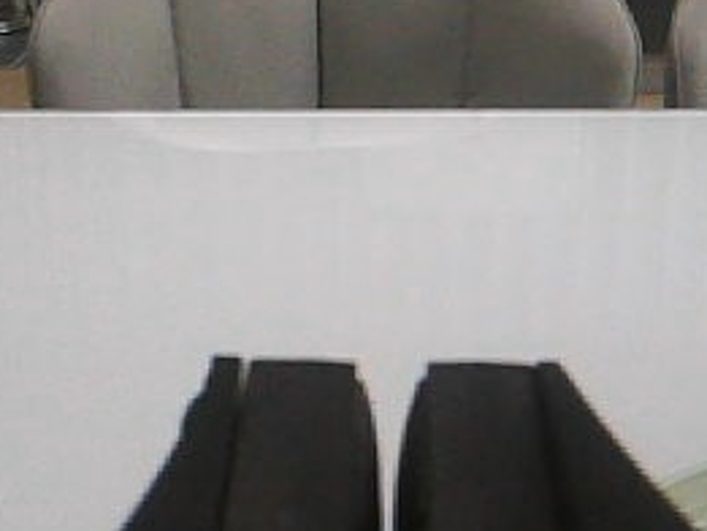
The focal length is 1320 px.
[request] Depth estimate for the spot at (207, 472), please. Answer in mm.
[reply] The spot at (207, 472) sits about 95 mm away.
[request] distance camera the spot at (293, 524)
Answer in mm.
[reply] 90 mm from the camera.
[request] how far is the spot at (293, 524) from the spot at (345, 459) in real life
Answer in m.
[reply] Roughly 0.009 m.
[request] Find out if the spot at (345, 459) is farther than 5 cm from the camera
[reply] Yes.
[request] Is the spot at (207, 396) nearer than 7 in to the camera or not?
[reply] Yes.
